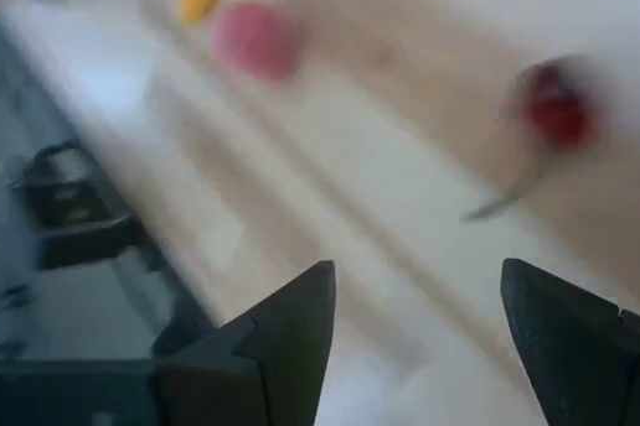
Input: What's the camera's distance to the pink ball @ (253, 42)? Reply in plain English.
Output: Roughly 0.146 metres from the viewpoint.
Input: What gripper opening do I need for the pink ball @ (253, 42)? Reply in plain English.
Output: 0.031 metres, roughly.
